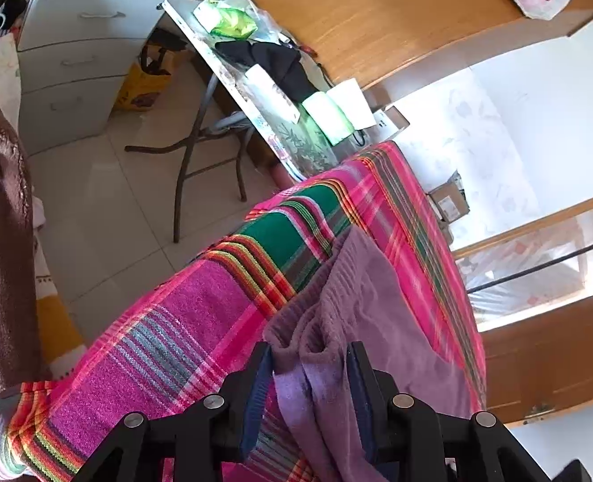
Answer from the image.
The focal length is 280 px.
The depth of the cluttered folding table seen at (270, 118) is 475 mm.
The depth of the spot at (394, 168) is 474 mm.
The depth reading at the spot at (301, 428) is 115 mm.
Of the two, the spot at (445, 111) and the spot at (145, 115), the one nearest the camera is the spot at (145, 115).
